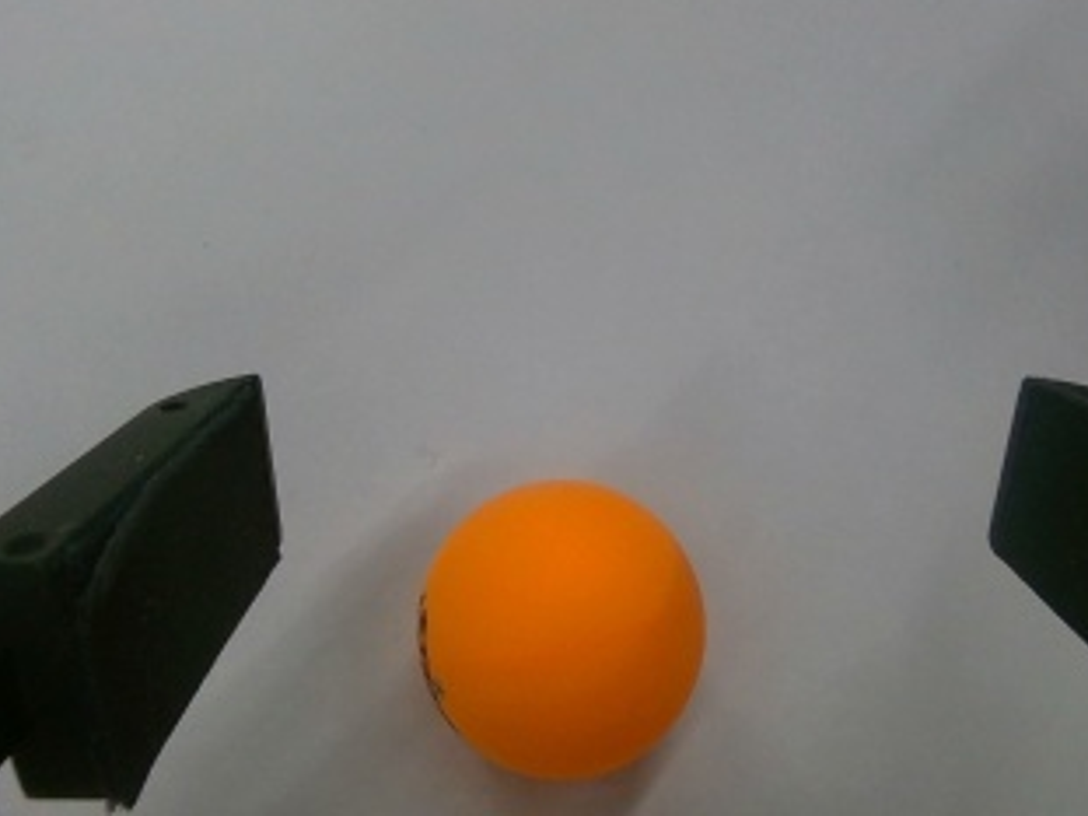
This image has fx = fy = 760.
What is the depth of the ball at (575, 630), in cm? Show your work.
True size ≈ 3.8 cm
Edge pixels: (421, 630), (704, 630)
Size in pixels = 704 − 421 = 283 px
Depth = focal length × true size ÷ size in pixels = 760 × 3.8 ÷ 283 = 10.2 cm
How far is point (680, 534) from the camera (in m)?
0.141
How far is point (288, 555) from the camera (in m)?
0.129
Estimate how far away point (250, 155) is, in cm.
17.8
